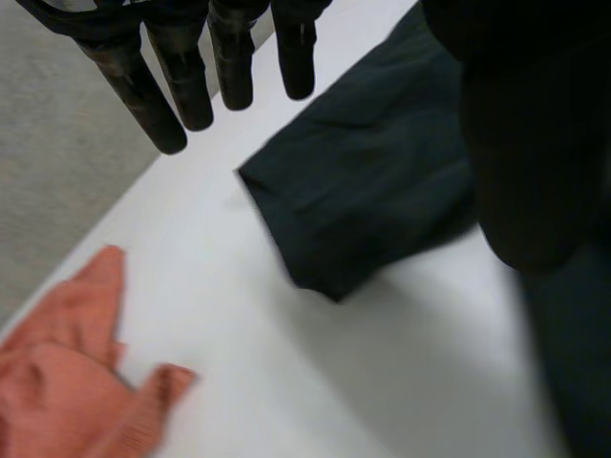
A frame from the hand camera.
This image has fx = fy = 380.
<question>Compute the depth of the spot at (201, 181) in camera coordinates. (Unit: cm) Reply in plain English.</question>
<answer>The depth of the spot at (201, 181) is 50 centimeters.</answer>
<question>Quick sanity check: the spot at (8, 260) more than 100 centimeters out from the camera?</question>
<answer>No.</answer>
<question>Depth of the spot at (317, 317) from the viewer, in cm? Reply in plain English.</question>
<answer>The spot at (317, 317) lies at roughly 28 centimeters from the camera.</answer>
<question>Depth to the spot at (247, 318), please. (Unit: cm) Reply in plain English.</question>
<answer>The spot at (247, 318) lies at roughly 31 centimeters from the camera.</answer>
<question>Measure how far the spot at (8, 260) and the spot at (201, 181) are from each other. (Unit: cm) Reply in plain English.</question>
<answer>A string stretched from the spot at (8, 260) to the spot at (201, 181) would measure 35 centimeters.</answer>
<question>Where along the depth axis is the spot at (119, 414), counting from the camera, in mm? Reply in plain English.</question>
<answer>The spot at (119, 414) appears at a camera distance of 311 millimeters.</answer>
